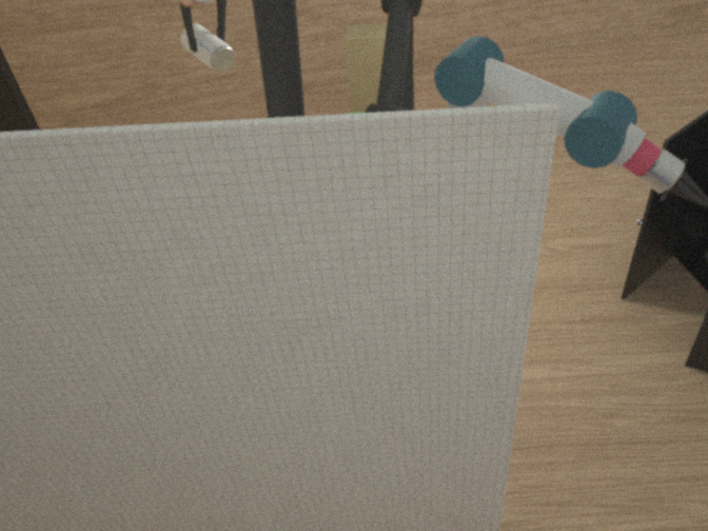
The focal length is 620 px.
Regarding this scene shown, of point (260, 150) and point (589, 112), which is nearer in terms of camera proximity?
point (260, 150)

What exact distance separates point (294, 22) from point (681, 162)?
2.551 feet

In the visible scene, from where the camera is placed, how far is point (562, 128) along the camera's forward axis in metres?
1.162

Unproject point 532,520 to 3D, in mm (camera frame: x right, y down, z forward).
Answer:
(545, 780, 1850)

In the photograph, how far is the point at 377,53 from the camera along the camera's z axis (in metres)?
2.748

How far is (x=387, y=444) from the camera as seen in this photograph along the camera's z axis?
1.509 m

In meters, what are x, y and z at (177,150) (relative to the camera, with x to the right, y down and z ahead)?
(-0.270, -0.177, 0.973)

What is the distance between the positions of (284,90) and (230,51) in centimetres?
41.8

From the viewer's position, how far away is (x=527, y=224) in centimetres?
104.7

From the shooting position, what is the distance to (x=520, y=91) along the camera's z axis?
118.3 centimetres

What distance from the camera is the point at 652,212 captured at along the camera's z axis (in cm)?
221.0

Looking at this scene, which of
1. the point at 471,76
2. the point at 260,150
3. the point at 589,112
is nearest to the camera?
the point at 260,150

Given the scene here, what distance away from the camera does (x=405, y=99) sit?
148.1 centimetres

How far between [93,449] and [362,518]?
0.746 m

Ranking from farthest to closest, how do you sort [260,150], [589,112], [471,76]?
1. [471,76]
2. [589,112]
3. [260,150]

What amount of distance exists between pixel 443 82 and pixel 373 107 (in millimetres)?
194

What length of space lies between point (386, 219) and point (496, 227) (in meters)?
0.192

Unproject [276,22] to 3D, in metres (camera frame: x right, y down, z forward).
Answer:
(-0.143, -0.450, 1.160)

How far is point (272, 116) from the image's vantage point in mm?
1330

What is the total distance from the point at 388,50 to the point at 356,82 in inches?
64.90

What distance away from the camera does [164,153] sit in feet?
3.208

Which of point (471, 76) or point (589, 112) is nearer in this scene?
point (589, 112)
